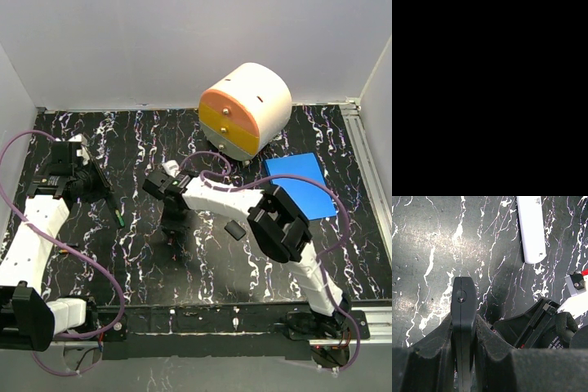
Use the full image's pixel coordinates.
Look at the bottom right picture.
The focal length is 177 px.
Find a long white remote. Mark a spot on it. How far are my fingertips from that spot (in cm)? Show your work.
Where the fingertips would meet: at (464, 316), depth: about 14.9 cm
Long white remote: at (531, 229), depth: about 31.8 cm
Forward = object depth - fingertip depth = 31.8 - 14.9 = 16.9 cm
Right of the fingertips: about 11.8 cm
Down from the fingertips: about -13.8 cm
Distance = sqrt(forward^2 + right^2 + down^2) = sqrt(16.9^2 + 11.8^2 + (-13.8)^2) = 24.8 cm
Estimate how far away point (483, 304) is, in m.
0.338
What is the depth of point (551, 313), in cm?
24.5
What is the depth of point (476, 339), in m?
0.093
